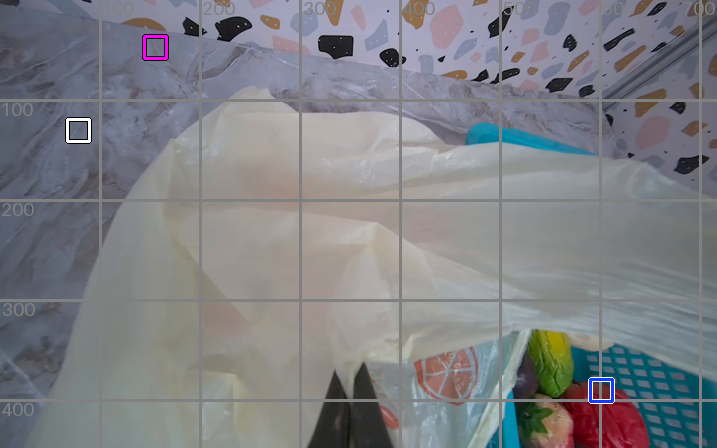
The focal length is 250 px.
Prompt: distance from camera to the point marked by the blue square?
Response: 26.9 cm

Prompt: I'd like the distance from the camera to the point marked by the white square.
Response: 25.7 cm

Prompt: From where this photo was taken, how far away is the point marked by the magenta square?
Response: 31.0 cm

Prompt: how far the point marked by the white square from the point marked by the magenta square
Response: 13.3 cm

